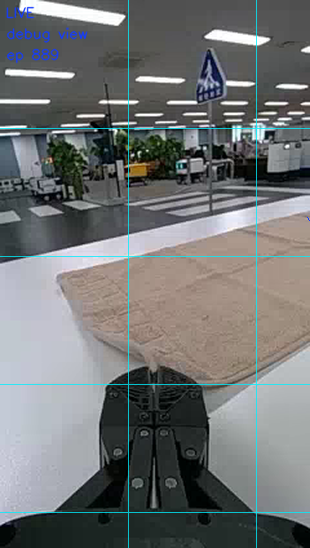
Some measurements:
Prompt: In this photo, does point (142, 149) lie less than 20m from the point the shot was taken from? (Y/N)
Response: Y

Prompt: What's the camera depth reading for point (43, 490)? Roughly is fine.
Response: It's 0.2m away.

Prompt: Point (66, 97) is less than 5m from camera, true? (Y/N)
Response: N

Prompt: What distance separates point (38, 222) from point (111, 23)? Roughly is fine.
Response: Estimated: 3.5m.

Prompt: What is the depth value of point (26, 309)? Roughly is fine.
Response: Approximately 0.4m.

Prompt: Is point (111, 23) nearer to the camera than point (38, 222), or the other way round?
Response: Point (111, 23) is closer.

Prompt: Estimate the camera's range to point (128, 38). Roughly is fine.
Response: Around 4.2m.

